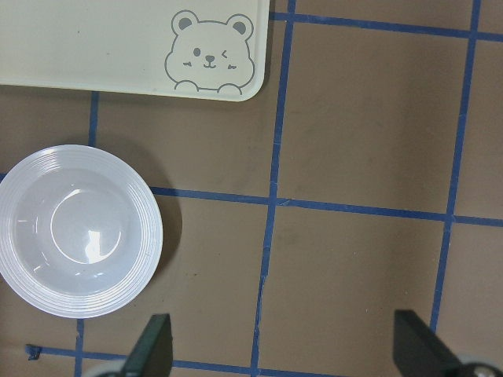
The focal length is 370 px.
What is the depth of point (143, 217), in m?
0.467
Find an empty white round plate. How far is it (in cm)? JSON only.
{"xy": [77, 230], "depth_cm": 49.0}
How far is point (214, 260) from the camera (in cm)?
49.7
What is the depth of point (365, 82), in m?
0.477
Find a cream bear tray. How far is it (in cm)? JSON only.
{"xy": [93, 38], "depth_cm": 47.2}
